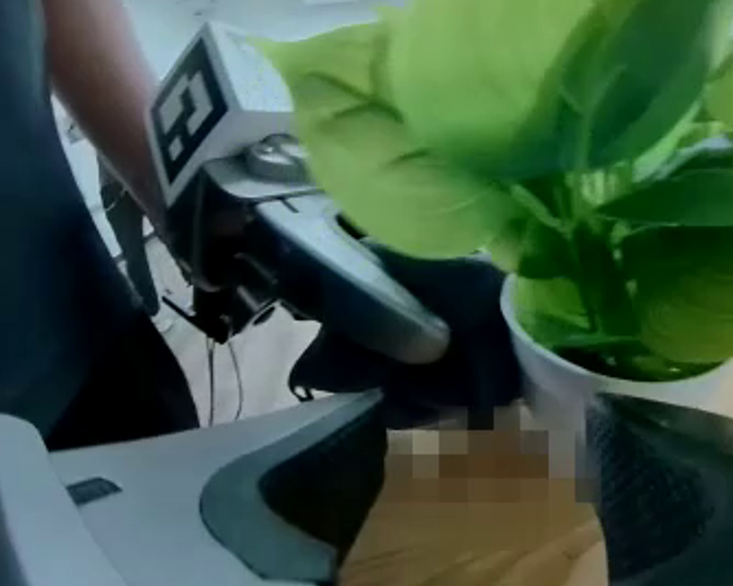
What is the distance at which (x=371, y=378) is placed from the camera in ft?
0.510

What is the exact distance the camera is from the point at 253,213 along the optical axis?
0.147 meters

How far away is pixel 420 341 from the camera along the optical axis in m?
0.131

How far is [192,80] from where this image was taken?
0.463ft

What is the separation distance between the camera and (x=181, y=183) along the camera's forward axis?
152mm

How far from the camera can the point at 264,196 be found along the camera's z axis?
5.86 inches

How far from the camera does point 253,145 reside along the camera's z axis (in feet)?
0.508
